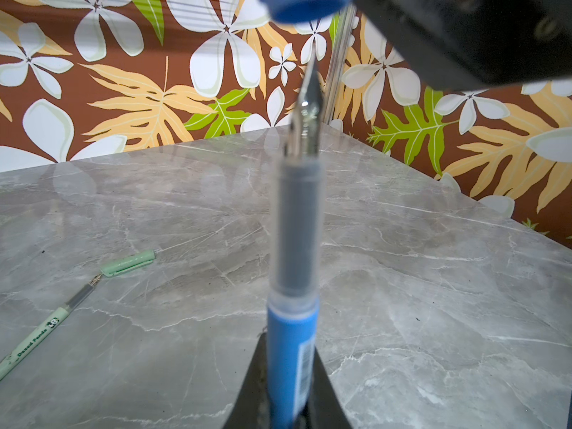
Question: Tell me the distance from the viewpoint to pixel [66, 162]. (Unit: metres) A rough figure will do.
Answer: Close to 0.44 metres.

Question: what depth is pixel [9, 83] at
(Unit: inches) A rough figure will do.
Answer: That's 14 inches.

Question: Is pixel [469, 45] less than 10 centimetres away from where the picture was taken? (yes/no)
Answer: Yes

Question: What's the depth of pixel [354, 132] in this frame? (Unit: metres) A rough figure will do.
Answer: The depth is 0.80 metres.

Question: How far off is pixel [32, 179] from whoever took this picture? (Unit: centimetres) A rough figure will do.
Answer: Somewhere near 40 centimetres.

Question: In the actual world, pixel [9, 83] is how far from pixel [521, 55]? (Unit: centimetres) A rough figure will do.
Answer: The distance is about 58 centimetres.

